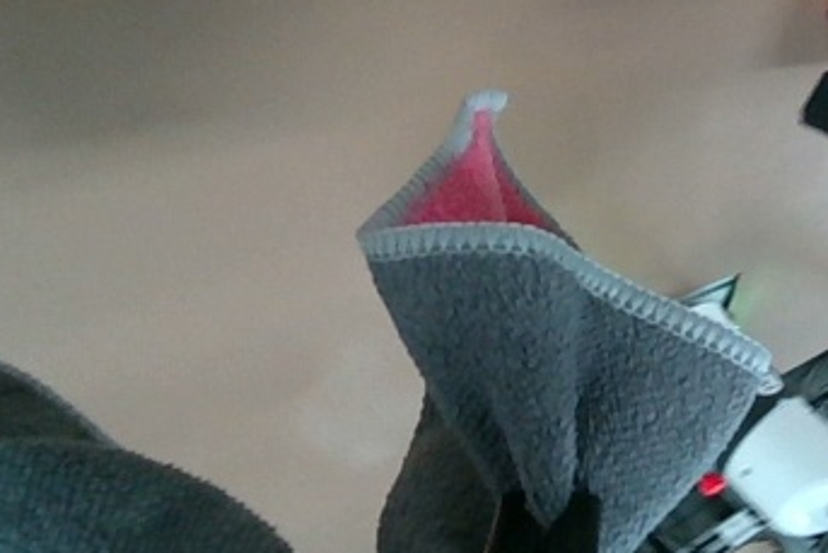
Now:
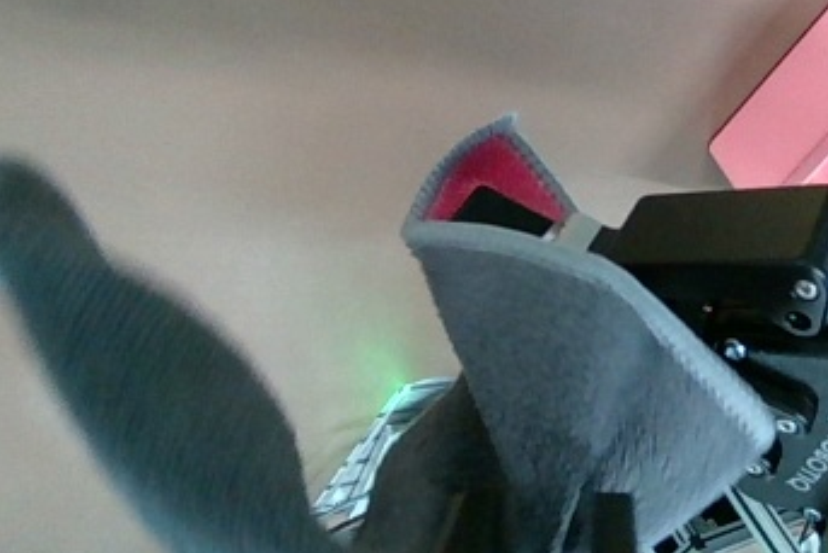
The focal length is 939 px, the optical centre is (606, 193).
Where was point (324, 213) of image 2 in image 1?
hidden
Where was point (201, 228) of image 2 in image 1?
hidden
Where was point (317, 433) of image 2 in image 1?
hidden
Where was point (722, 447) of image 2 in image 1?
moved
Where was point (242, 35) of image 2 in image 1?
[382, 53]
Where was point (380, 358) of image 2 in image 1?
hidden
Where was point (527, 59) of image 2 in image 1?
out of view
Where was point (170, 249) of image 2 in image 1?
hidden
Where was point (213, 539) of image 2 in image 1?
moved
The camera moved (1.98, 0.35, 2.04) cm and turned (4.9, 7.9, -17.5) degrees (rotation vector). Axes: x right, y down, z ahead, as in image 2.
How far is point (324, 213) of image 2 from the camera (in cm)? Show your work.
Same point in image 1: hidden, so can't triangulate
Depth by eye: about 67.0 cm
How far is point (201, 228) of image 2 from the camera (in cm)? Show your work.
Same point in image 1: hidden, so can't triangulate
Depth by eye: about 61.4 cm
